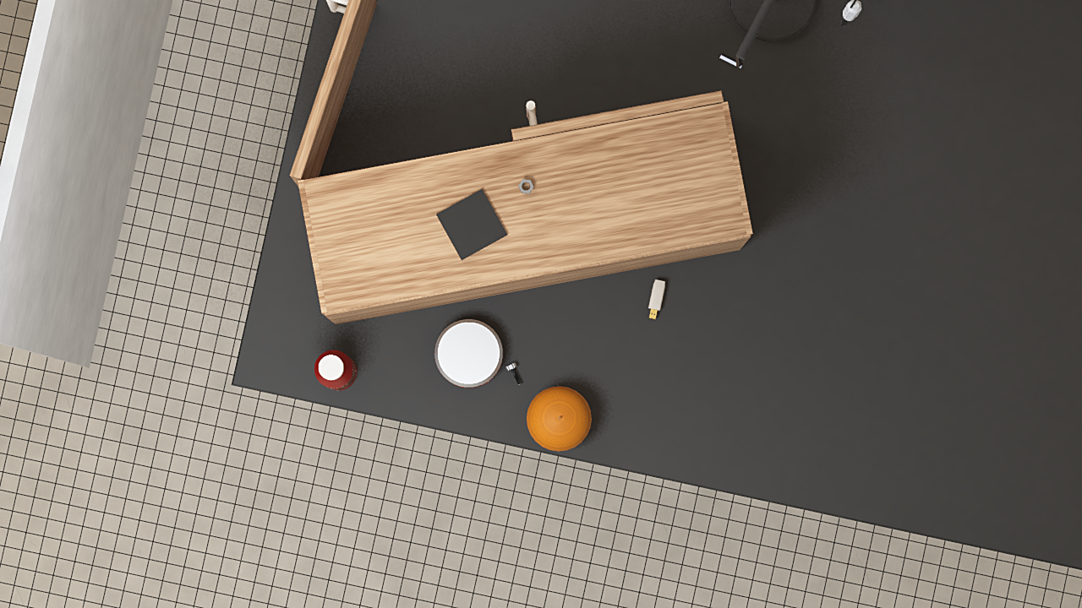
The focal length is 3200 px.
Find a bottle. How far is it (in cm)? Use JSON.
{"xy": [336, 370], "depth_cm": 387.1}
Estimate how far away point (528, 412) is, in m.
3.97
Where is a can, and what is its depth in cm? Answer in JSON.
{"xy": [468, 353], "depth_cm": 398.6}
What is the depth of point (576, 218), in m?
3.83
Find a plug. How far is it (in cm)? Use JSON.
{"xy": [656, 297], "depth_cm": 401.3}
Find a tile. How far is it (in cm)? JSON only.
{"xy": [472, 225], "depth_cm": 382.2}
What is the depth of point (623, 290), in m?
4.03
